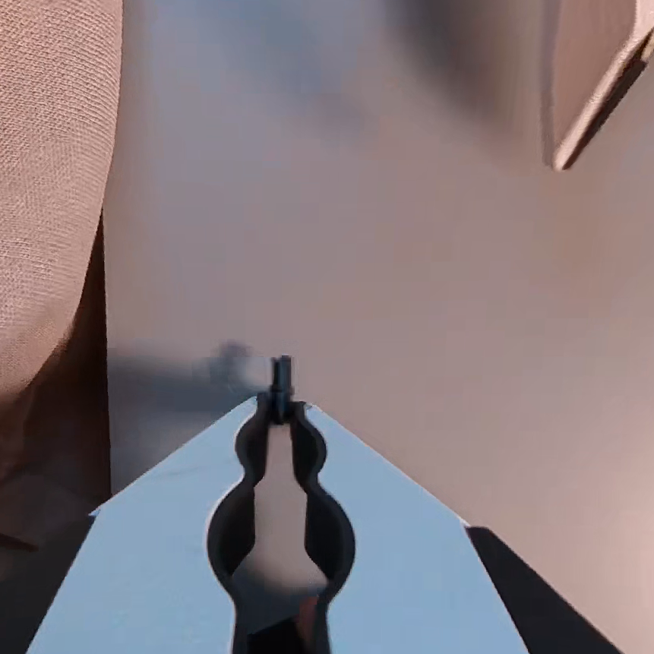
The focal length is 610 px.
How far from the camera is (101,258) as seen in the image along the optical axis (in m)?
0.16

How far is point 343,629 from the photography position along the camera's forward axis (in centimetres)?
7.1

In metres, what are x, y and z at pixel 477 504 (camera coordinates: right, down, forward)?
(0.039, 0.047, 0.156)

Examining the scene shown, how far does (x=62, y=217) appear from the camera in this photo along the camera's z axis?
0.14 metres

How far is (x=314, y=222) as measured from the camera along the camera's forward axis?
0.16 m

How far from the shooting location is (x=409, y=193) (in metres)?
0.16

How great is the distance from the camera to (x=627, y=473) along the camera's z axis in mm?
160

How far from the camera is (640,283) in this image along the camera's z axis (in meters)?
0.17

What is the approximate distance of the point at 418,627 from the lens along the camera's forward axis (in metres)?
0.07

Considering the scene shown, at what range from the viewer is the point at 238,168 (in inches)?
6.30
